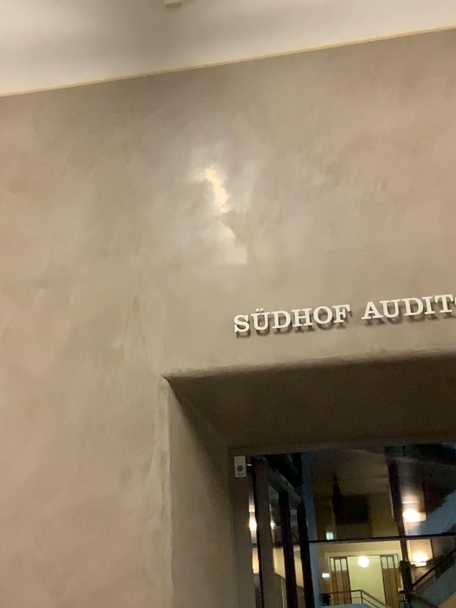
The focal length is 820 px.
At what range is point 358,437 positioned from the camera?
12.0ft

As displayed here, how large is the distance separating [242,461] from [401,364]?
0.91 metres

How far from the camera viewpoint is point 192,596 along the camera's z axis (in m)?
3.18

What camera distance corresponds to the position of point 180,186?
11.8ft

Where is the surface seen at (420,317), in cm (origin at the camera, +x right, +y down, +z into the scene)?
(74, 5, 321)

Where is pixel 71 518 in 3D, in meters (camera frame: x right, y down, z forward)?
(-0.59, 0.81, 3.12)

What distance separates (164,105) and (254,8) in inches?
25.6

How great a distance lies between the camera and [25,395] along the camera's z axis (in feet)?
11.0

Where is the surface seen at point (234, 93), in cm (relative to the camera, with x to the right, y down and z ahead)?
(3, -96, 372)

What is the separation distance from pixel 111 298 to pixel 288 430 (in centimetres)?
96

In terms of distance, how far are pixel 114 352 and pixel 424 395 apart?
1.27 meters

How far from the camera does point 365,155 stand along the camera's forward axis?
3506 mm

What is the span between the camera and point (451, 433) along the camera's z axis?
366 cm

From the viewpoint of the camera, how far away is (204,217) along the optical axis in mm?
3517

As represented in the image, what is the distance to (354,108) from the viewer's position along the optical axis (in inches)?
142

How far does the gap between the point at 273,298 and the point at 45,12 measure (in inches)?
77.2

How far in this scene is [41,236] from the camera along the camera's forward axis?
3602 millimetres
